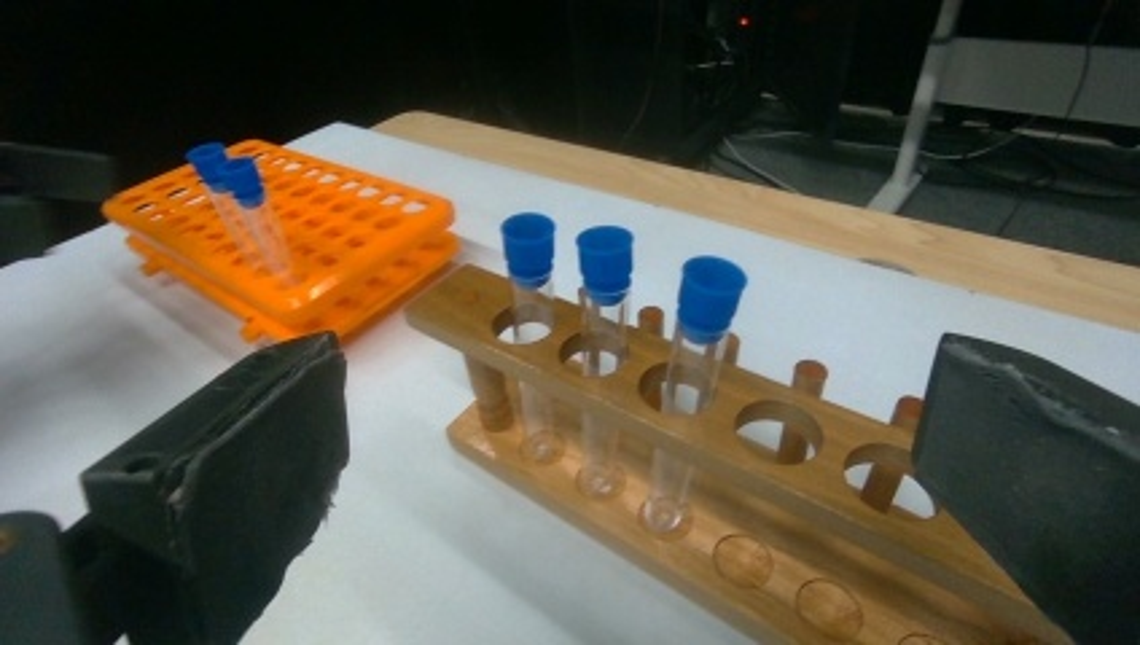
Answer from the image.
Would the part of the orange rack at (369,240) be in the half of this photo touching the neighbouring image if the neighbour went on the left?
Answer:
Yes
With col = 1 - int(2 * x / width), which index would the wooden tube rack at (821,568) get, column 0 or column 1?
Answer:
Column 0
